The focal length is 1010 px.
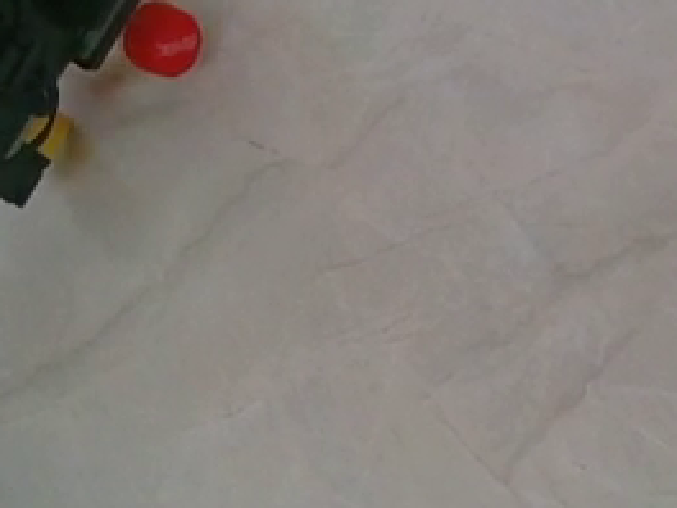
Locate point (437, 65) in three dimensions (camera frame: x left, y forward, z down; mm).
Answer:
(-40, 398, -75)

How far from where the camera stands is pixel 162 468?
392 mm

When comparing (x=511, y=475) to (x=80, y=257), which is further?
(x=80, y=257)

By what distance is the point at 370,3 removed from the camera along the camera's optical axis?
43.0cm

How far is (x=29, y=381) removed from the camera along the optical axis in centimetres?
44.7

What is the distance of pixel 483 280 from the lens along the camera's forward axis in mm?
351

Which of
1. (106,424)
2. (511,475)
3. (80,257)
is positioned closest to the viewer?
(511,475)

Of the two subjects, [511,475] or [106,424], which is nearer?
[511,475]

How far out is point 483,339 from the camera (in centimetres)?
34.2

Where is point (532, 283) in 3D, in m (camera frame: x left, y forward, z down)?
(-0.067, 0.341, 0.010)

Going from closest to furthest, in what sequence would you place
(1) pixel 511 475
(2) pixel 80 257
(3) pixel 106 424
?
(1) pixel 511 475 → (3) pixel 106 424 → (2) pixel 80 257

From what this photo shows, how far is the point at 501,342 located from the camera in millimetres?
338

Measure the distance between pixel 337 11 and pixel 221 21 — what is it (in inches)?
2.52

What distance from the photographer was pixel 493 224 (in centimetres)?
35.7

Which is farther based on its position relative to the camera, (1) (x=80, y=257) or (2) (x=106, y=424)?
(1) (x=80, y=257)

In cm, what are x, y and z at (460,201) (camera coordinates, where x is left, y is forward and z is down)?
(-4.5, 36.9, -1.9)

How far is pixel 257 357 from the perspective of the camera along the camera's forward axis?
389 mm

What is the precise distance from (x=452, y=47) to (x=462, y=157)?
0.051m

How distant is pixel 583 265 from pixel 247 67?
0.192 meters

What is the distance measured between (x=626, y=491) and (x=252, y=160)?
0.694 ft

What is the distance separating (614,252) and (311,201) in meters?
0.129

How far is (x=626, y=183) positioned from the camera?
336 millimetres

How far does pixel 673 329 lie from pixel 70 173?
0.296 meters
